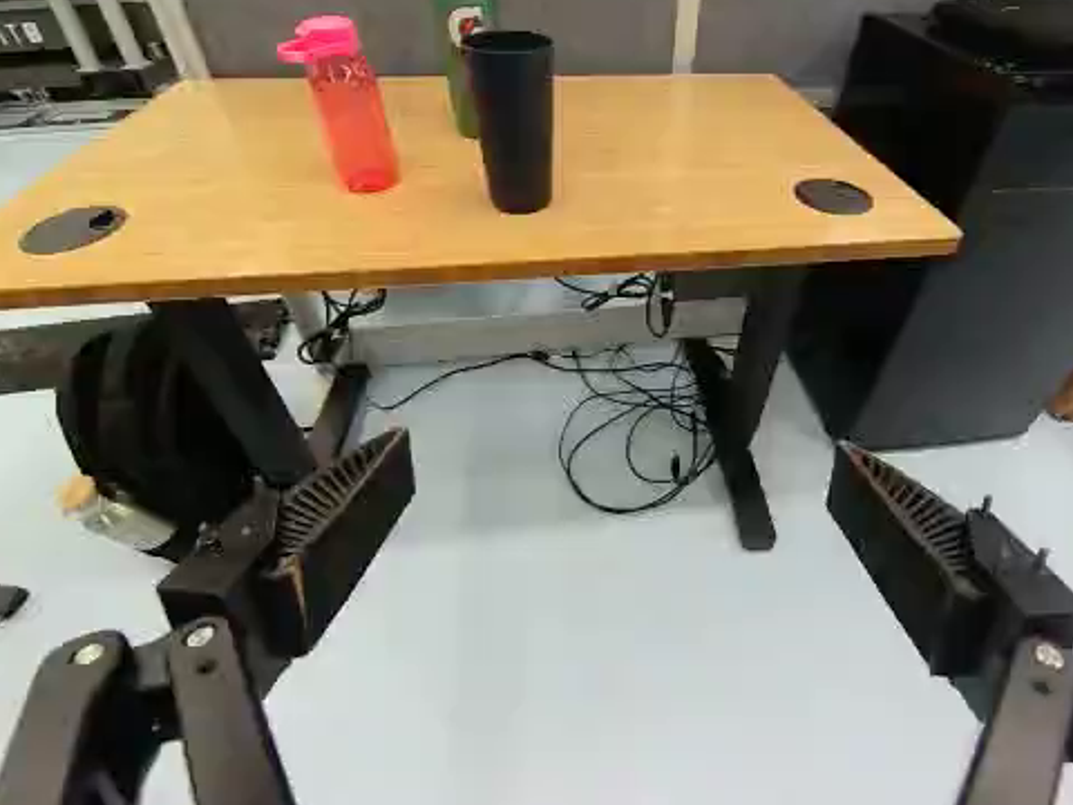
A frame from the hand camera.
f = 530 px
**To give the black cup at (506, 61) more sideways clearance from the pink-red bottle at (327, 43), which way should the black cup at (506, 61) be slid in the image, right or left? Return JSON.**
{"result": "right"}

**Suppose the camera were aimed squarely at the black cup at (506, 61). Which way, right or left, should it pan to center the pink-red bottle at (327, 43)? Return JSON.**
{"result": "left"}

